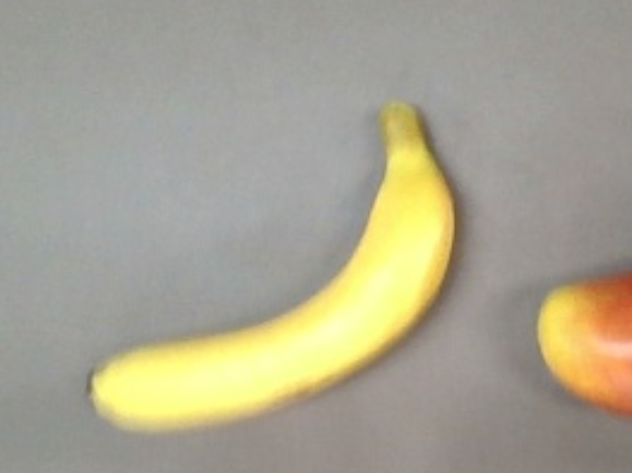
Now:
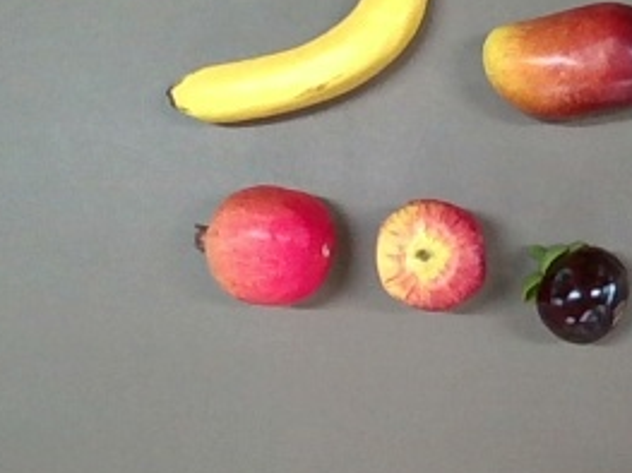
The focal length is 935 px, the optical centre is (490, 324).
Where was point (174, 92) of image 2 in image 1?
[95, 383]
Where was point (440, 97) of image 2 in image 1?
[478, 371]
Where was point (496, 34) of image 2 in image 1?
[558, 305]
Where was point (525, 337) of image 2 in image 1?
out of view
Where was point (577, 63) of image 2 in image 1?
out of view
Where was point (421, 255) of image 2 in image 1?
out of view
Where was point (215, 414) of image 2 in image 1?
out of view
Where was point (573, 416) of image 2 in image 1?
out of view
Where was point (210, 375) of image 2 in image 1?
out of view
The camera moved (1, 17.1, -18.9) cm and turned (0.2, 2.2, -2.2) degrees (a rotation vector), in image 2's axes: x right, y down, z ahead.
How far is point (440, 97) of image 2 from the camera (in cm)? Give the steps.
Same point in image 1: (478, 371)
Lens distortion: small
Corrected for the turn = (478, 371) rotated by (-0.2, -2.2, 2.2) degrees = (440, 373)
Shift in y = 373 - 97 = 276 px
Pixels from centre = 373 - 324 = 49 px
Depth = (focal length × move down - pixels from centre × move ahead) / shift = (935 × 17.1 - 49 × (-18.9)) / 276 = (15988.5 - (-926.1)) / 276 = 16914.6 / 276 = 61.3 cm
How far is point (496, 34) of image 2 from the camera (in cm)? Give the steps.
Same point in image 1: (558, 305)
Lens distortion: small
Corrected for the turn = (558, 305) rotated by (-0.2, -2.2, 2.2) degrees = (523, 310)
Shift in y = 310 - 34 = 276 px
Pixels from centre = 310 - 324 = -14 px
Depth = (focal length × move down - pixels from centre × move ahead) / shift = (935 × 17.1 - (-14) × (-18.9)) / 276 = (15988.5 - 264.6) / 276 = 15723.9 / 276 = 57.0 cm
